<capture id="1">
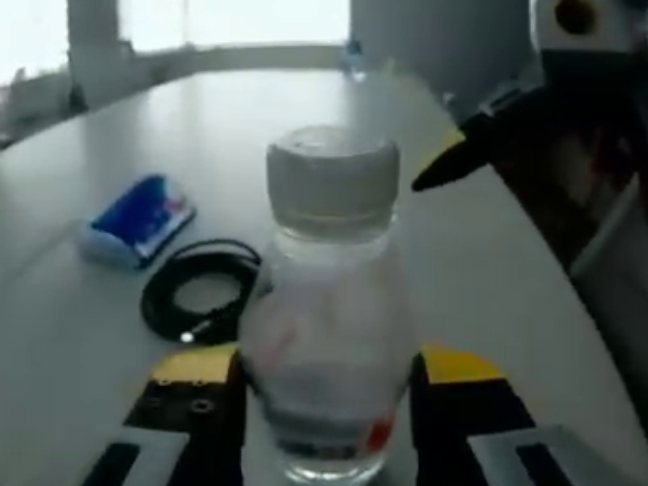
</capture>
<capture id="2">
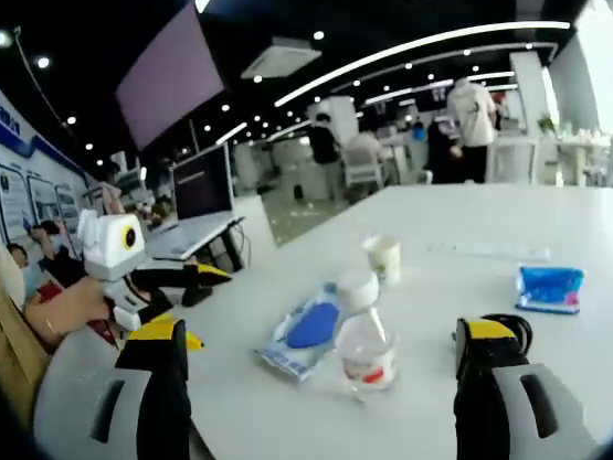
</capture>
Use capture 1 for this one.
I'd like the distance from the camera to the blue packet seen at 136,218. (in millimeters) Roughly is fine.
About 349 millimetres from the camera.
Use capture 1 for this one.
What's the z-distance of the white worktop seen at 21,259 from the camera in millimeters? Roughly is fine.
Approximately 303 millimetres.
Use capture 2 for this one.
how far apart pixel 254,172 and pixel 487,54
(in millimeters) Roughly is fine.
Somewhere around 6167 millimetres.
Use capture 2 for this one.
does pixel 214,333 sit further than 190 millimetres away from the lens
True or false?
true
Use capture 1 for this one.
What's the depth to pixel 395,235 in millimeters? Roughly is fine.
Maybe 371 millimetres.
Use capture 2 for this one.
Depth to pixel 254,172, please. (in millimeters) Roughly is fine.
Somewhere near 5170 millimetres.
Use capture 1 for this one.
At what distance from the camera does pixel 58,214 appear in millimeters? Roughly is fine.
Pixel 58,214 sits about 390 millimetres away.
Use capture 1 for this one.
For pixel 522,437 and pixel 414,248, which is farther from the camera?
Pixel 414,248, by depth.
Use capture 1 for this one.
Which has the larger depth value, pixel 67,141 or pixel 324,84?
Farther: pixel 324,84
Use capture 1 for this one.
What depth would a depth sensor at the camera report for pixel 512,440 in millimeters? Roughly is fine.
Around 56 millimetres.
